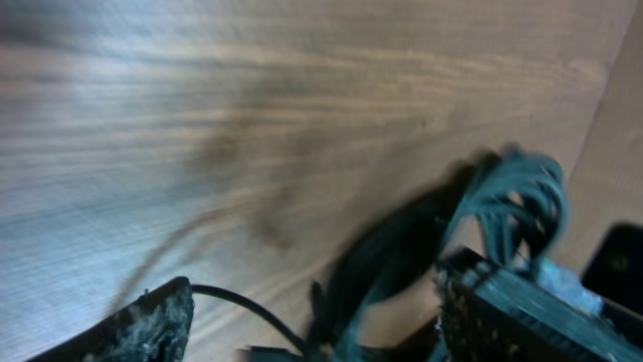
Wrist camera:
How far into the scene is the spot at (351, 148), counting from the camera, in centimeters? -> About 25.2 cm from the camera.
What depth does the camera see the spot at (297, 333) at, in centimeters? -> That's 29.1 cm.
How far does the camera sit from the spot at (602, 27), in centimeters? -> The depth is 50.3 cm.
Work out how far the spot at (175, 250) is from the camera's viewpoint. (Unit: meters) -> 0.190 m from the camera.
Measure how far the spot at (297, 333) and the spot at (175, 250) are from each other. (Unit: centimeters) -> They're about 15.2 cm apart.
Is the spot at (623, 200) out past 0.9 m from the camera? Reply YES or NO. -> NO
